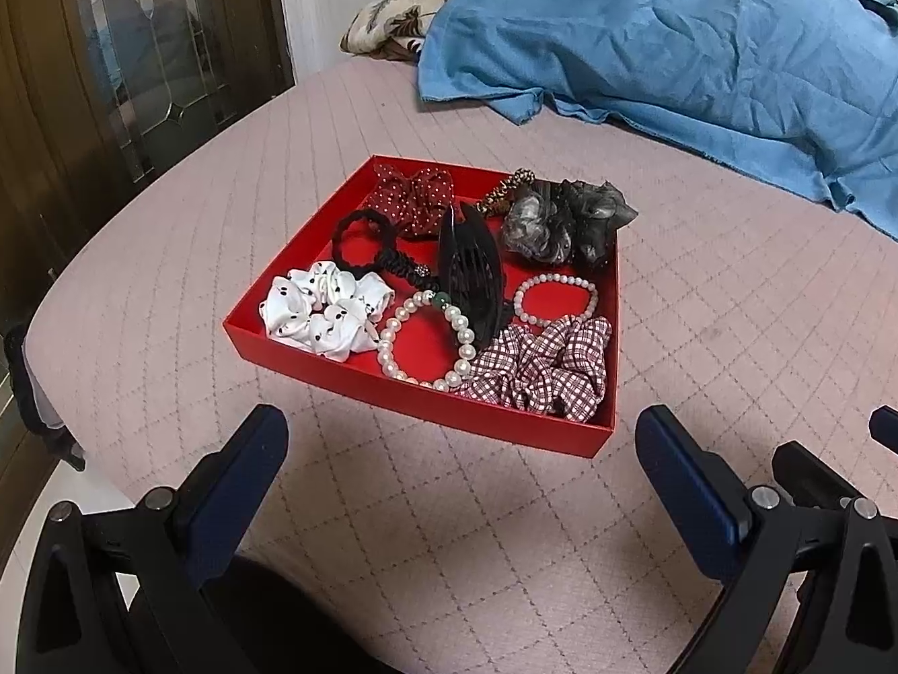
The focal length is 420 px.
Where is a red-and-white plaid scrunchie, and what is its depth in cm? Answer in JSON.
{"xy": [551, 373], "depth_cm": 21.2}
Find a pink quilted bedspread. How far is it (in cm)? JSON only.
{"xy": [513, 577], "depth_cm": 16.7}
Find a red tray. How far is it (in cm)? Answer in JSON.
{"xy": [424, 346], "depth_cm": 26.2}
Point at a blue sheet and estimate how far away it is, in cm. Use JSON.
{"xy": [744, 57], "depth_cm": 42.2}
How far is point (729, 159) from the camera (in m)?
0.487
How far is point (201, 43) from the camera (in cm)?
72.4
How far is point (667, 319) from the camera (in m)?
0.291
